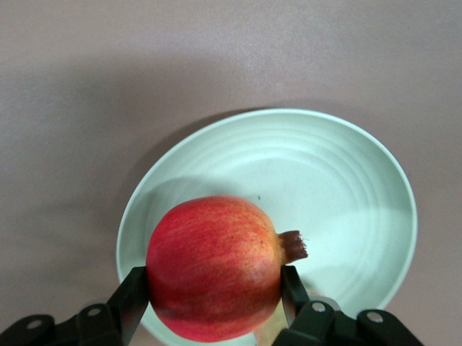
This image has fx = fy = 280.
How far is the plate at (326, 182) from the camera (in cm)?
20.6
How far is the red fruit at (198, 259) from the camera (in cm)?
14.0
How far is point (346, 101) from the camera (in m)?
0.199
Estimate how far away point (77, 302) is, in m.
0.235
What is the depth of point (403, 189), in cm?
20.6
